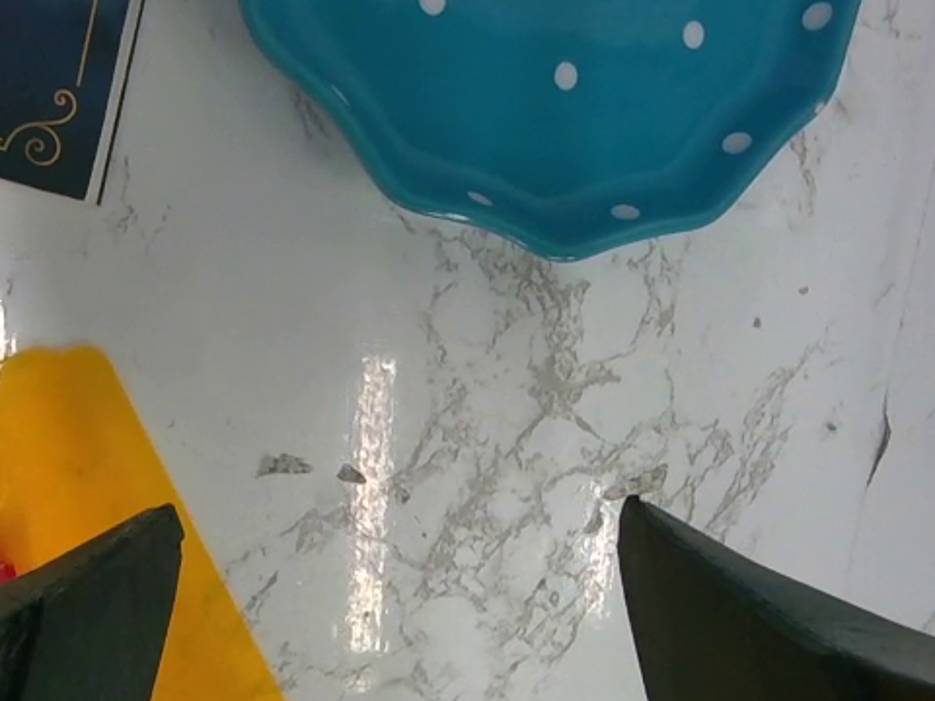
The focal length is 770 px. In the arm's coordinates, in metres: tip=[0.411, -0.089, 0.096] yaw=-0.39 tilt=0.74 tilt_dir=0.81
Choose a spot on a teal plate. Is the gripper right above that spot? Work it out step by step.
Teal plate: at (577, 106)
Spot straight below the gripper: (309, 439)
Offset right in the picture ≈ 0.077 m
Offset up in the picture ≈ 0.096 m
Picture right, in the arm's axes = (cos(yaw), sin(yaw)) = (cos(-0.39), sin(-0.39)) = (0.925, -0.380)
Picture up, in the arm's axes = (-sin(yaw), cos(yaw)) = (0.380, 0.925)
Move = offset right × picture right + offset up × picture up = 0.077 × (0.925, -0.380) + 0.096 × (0.380, 0.925) = (0.108, 0.060) m
Target = tip + move = (0.411, -0.089) + (0.108, 0.060) = (0.519, -0.029) m
Distance to move = √(0.108² + 0.060²) = 0.124 m
Lined up (within 0.02 m)? 0.124 ≥ 0.02, so no
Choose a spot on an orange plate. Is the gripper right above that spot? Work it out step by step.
Orange plate: at (18, 460)
Spot straight below the gripper: (309, 439)
Offset right in the picture ≈ -0.078 m
Offset up in the picture ≈ 0.000 m
Picture right, in the arm's axes = (cos(yaw), sin(yaw)) = (cos(-0.39), sin(-0.39)) = (0.925, -0.380)
Picture up, in the arm's axes = (-sin(yaw), cos(yaw)) = (0.380, 0.925)
Move = offset right × picture right + offset up × picture up = -0.078 × (0.925, -0.380) + 0.000 × (0.380, 0.925) = (-0.072, 0.030) m
Target = tip + move = (0.411, -0.089) + (-0.072, 0.030) = (0.339, -0.059) m
Distance to move = √((-0.072)² + 0.030²) = 0.078 m
Lined up (within 0.02 m)? 0.078 ≥ 0.02, so no
